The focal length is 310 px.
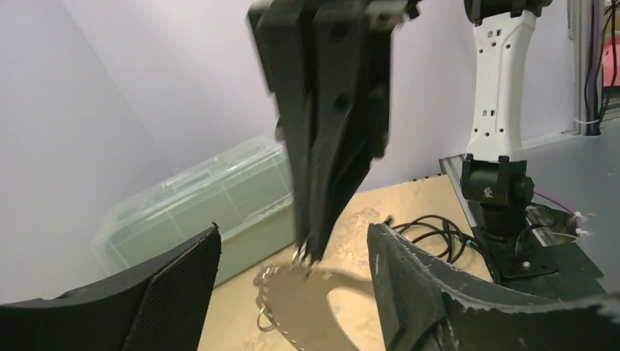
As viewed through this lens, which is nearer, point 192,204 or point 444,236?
point 444,236

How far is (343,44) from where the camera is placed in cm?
14.3

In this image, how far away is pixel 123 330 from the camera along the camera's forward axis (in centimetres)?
6.7

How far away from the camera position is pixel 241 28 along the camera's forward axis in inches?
27.74

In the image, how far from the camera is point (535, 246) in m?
0.466

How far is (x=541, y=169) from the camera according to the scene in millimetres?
616

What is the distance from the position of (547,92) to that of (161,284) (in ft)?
2.701

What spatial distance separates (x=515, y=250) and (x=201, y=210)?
1.766ft

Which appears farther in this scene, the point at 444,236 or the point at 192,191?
the point at 192,191

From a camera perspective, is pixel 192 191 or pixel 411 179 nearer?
pixel 192 191

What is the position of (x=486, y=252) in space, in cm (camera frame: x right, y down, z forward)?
(26.9, 11.7, 48.9)

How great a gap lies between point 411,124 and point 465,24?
0.758 ft

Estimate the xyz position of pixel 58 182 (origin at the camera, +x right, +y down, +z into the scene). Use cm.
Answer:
(-52.2, 0.9, 63.2)

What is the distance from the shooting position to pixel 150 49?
759 millimetres

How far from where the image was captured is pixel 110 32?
754mm

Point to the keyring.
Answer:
(262, 319)

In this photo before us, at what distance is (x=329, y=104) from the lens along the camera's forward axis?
15.3cm

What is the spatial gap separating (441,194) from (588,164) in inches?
10.38
